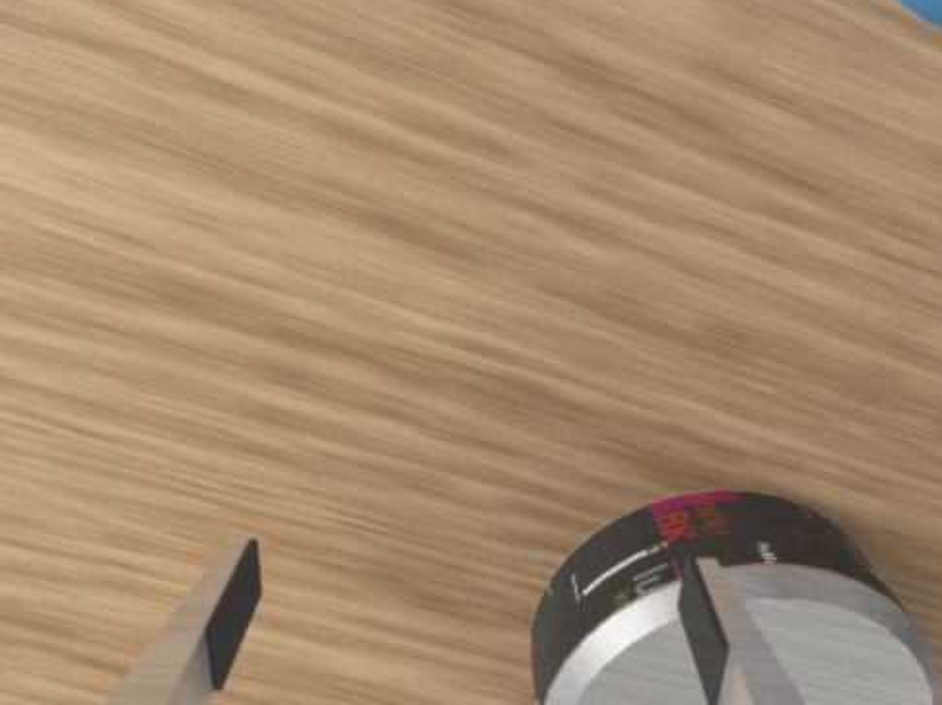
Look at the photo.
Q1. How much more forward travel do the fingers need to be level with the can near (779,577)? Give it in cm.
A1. 2.2

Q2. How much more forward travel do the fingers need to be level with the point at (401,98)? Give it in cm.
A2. 5.3

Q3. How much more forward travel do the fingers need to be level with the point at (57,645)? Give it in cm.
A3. 4.9

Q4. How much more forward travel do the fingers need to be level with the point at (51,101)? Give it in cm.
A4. 5.1

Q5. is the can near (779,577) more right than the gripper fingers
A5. Yes

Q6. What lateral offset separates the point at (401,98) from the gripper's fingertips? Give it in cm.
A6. 1.4 left

